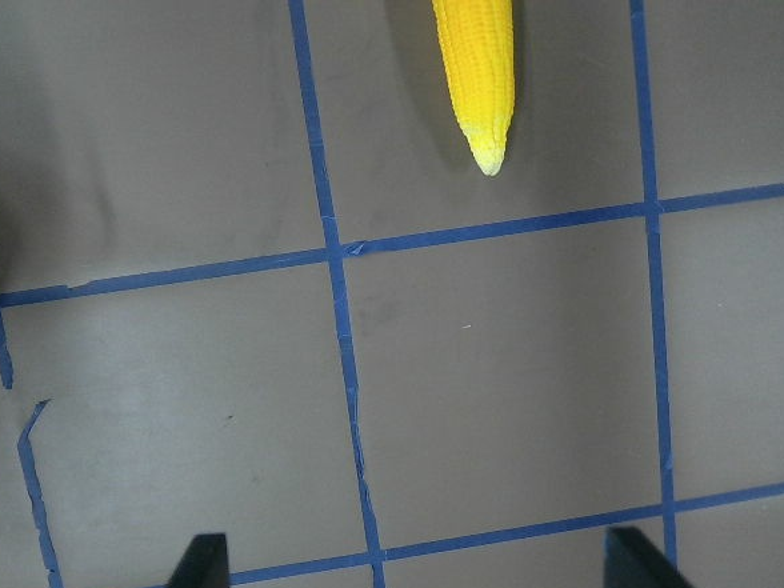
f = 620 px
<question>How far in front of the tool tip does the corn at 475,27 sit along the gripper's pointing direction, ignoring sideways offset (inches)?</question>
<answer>10.0 inches.</answer>
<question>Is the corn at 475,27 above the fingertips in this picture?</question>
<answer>Yes.</answer>
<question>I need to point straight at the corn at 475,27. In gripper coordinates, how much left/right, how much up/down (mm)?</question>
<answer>Right 54 millimeters / up 219 millimeters.</answer>
